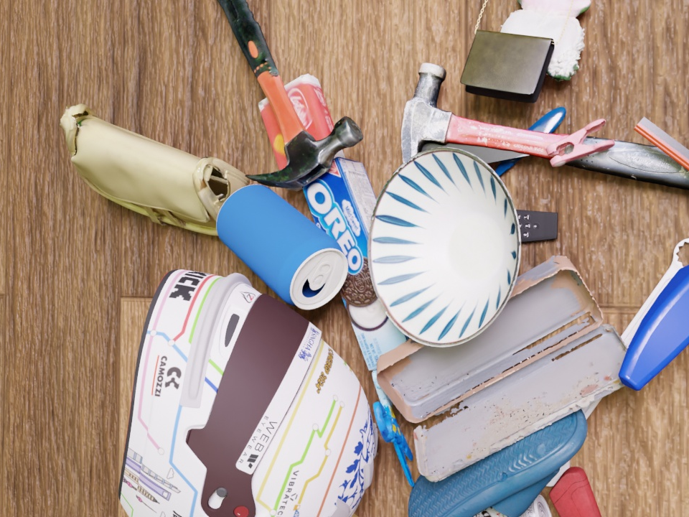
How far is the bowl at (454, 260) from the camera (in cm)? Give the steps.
Opposite edges: (444, 148), (444, 346)
Physical span ≈ 18.2 cm
Span in pixels = 346 - 148 = 198 px
Focal length ≈ 660 px
Depth = focal length · physical span / span in pixels = 660 · 18.2 / 198 = 60.7 cm
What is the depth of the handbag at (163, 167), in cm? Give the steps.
Opposite edges: (64, 111), (248, 184)
Physical span ≈ 23.4 cm
Span in pixels = √((248 - 64)² + (184 - 111)²) = 198 px
Depth = focal length · physical span / span in pixels = 660 · 23.4 / 198 = 78.0 cm
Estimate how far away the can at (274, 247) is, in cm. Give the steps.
Opposite edges: (230, 196), (335, 296)
Physical span ≈ 15.2 cm
Span in pixels = √((335 - 230)² + (296 - 196)²) = 145 px
Depth = focal length · physical span / span in pixels = 660 · 15.2 / 145 = 69.2 cm
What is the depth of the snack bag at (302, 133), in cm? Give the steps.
Opposite edges: (309, 75), (309, 200)
Physical span ≈ 14.5 cm
Span in pixels = 200 - 75 = 125 px
Depth = focal length · physical span / span in pixels = 660 · 14.5 / 125 = 76.6 cm
